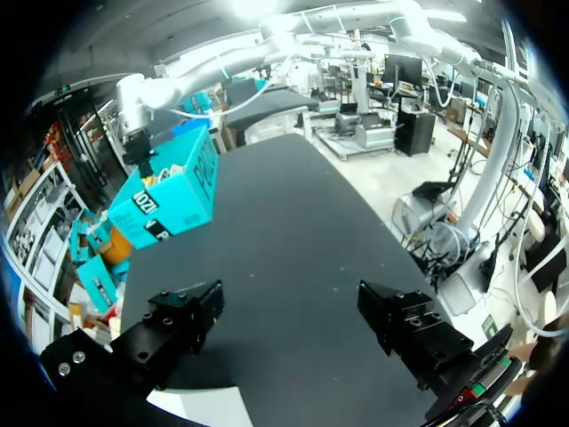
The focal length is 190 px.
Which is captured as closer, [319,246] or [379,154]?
[319,246]

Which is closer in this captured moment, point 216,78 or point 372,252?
point 372,252

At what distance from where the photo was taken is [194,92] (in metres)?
0.437

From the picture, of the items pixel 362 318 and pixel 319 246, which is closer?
pixel 362 318

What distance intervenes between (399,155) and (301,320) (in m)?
2.221

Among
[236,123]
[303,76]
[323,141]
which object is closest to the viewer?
[236,123]

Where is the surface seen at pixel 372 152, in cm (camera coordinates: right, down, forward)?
(95.9, -76.3, 193.0)

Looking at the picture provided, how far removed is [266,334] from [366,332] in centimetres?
15.7

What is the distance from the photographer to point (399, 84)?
4.849 ft

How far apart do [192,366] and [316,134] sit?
2.632 metres

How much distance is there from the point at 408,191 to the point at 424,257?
78.5cm

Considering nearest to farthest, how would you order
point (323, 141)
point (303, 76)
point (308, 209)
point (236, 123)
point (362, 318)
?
point (362, 318) → point (308, 209) → point (236, 123) → point (323, 141) → point (303, 76)

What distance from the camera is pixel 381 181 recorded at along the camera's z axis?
5.185 feet

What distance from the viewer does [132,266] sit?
0.388 meters

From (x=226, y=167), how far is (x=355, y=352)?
2.158 feet

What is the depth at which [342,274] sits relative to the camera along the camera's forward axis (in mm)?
310

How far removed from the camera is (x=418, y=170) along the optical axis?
5.341 ft

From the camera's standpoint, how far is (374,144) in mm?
1805

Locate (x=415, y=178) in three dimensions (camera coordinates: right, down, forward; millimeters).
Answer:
(1262, -404, 1554)

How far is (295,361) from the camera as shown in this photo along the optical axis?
0.723ft

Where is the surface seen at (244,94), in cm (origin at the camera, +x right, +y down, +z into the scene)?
(-50.8, -140.2, 175.2)

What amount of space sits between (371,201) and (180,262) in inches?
55.51

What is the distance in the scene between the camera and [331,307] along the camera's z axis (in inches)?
10.75
